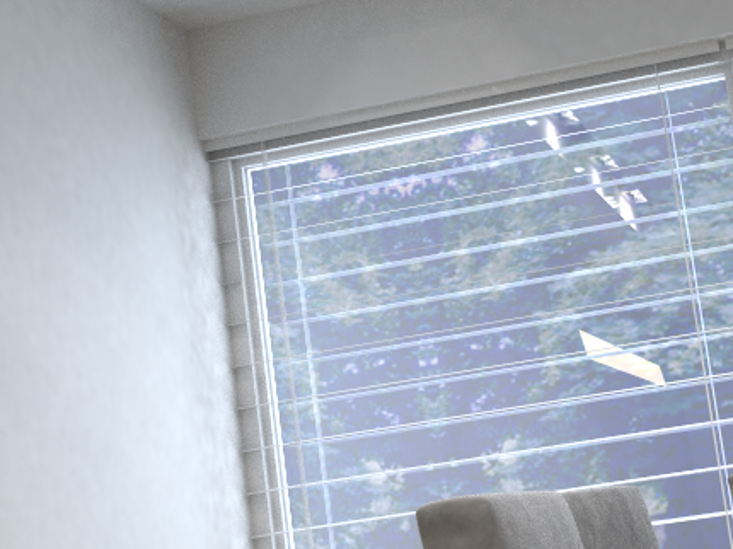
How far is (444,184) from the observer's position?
198 inches

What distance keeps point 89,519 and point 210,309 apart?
111cm

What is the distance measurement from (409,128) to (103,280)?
1229 mm

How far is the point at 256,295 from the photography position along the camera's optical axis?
5151 millimetres

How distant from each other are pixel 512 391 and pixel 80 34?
1711 millimetres

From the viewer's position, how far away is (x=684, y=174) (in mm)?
4765

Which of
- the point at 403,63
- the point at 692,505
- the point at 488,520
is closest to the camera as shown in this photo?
the point at 488,520

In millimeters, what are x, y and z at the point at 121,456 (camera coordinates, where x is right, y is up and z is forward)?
(-665, -500, 4264)

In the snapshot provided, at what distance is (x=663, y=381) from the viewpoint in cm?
471

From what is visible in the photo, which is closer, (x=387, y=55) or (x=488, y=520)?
(x=488, y=520)

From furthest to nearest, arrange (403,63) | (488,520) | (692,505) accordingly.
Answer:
(403,63)
(692,505)
(488,520)

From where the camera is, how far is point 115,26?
4.70 metres

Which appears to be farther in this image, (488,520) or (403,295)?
(403,295)

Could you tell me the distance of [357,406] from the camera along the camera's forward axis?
5028mm

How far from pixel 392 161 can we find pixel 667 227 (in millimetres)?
959

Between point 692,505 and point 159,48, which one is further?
point 159,48

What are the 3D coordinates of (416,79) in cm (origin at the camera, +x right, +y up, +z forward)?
(17, 63, 492)

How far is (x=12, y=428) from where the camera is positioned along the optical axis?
3.78 m

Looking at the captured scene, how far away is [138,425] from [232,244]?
0.95 m

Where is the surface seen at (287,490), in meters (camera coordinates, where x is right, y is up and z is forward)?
(-0.26, -0.72, 5.07)

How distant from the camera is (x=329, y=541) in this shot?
5001mm

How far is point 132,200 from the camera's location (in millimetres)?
4600

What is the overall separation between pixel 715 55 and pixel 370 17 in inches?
44.7
